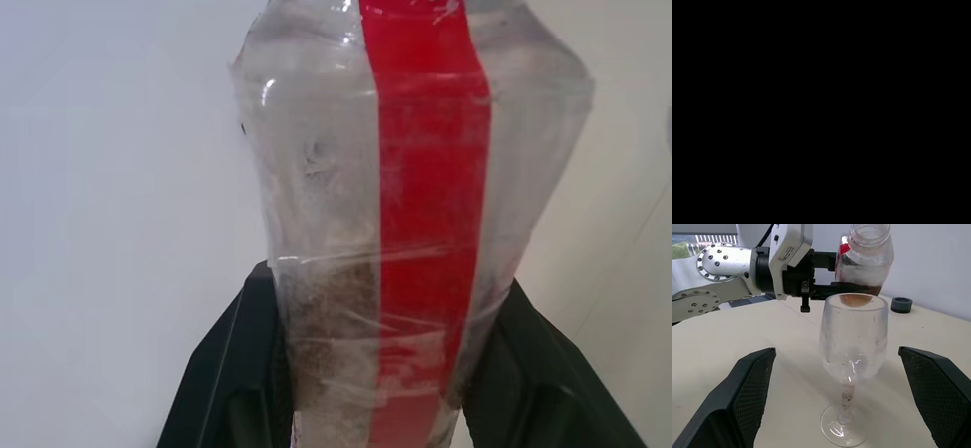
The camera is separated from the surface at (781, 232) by 6.5 inches.
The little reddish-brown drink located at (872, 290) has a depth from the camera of 8.8 inches.
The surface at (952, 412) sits 2.5 inches from the camera.
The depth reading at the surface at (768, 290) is 9.6 inches.
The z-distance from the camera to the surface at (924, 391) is 3.1 inches.
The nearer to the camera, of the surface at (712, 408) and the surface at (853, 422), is the surface at (712, 408).
